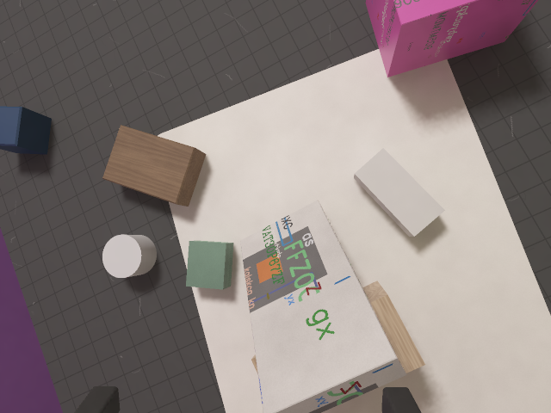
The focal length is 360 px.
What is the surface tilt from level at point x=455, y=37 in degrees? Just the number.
90
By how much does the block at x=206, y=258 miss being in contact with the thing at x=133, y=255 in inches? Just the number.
1.6
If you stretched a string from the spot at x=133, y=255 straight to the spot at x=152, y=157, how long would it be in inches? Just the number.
3.5
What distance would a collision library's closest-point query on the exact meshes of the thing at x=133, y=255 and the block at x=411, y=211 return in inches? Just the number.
7.6
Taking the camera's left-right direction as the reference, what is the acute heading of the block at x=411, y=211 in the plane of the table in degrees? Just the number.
49
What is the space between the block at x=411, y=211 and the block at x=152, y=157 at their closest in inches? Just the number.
5.4
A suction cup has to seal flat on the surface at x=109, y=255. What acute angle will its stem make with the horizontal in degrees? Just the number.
90
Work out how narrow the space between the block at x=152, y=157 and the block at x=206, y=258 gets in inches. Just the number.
1.3
